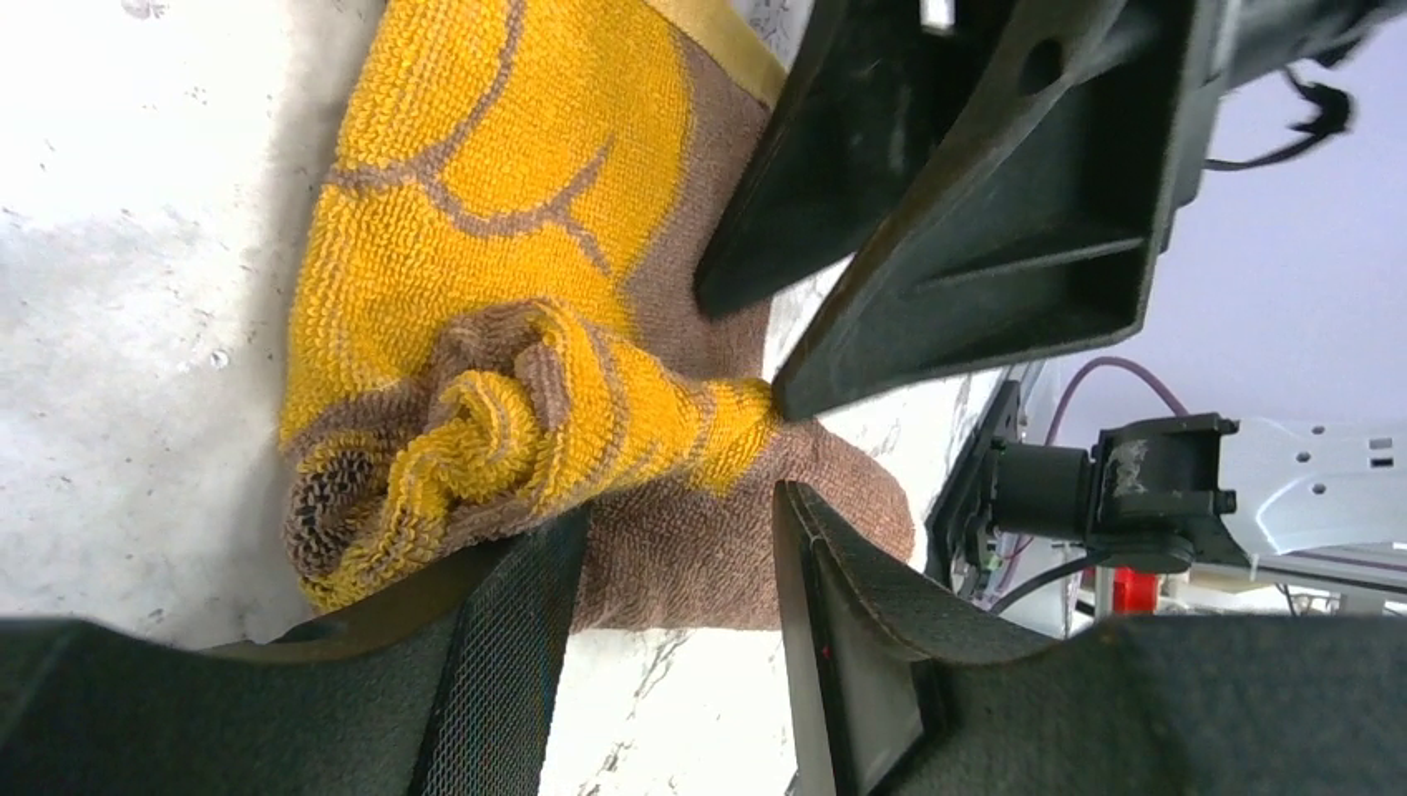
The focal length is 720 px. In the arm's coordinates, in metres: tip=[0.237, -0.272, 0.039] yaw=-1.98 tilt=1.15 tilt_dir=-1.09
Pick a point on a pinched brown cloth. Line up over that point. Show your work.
Pinched brown cloth: pixel (520, 385)
Going straight down, the gripper lands at: (662, 494)
Error right in the picture ≈ -0.045 m
Error up in the picture ≈ 0.025 m
Picture right, in the arm's axes = (cos(yaw), sin(yaw)) = (cos(-1.98), sin(-1.98)) = (-0.398, -0.917)
Picture up, in the arm's axes = (-sin(yaw), cos(yaw)) = (0.917, -0.398)
Move = error right * picture right + error up * picture up = -0.045 * (-0.398, -0.917) + 0.025 * (0.917, -0.398) = (0.041, 0.031) m
Target = tip + move = (0.237, -0.272) + (0.041, 0.031) = (0.278, -0.241) m
Distance to move = sqrt(0.041^2 + 0.031^2) = 0.051 m
Lined up to begin with (within 0.02 m)? 0.051 >= 0.02, so no
